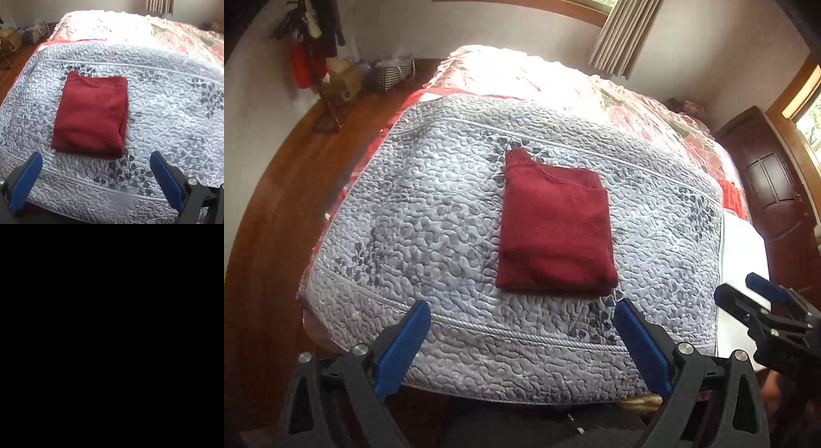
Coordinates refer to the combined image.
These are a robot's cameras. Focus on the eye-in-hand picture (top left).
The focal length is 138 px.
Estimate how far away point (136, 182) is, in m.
0.388
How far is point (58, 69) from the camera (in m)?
0.611
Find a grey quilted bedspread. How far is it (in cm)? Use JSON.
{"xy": [175, 114], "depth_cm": 44.7}
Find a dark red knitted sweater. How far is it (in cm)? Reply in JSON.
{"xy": [92, 114], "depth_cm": 44.9}
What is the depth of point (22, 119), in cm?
52.9
